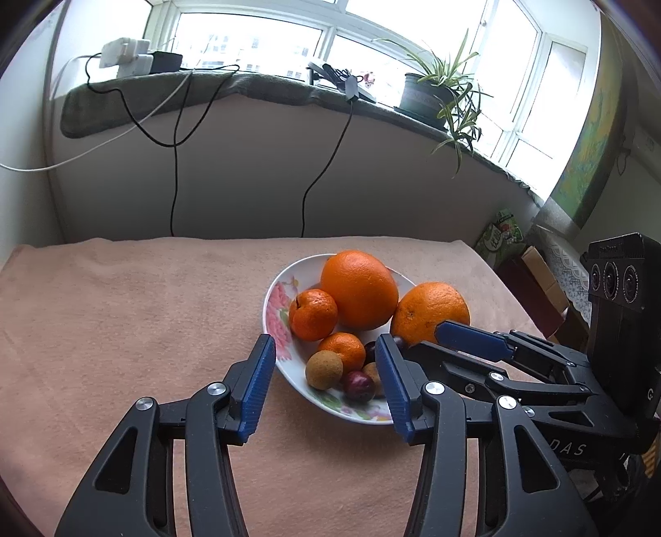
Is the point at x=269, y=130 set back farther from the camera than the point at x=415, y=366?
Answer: yep
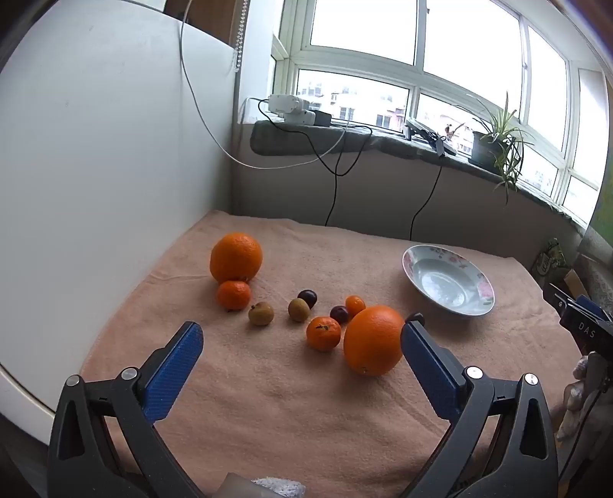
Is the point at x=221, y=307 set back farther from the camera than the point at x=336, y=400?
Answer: yep
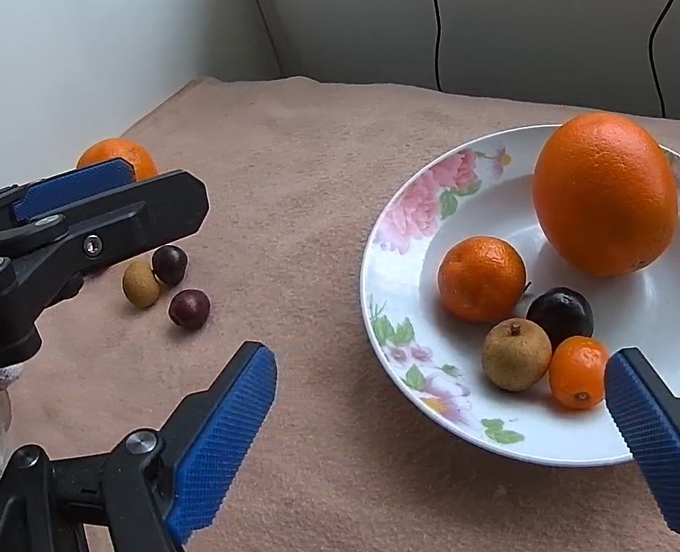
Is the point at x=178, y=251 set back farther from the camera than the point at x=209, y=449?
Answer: yep
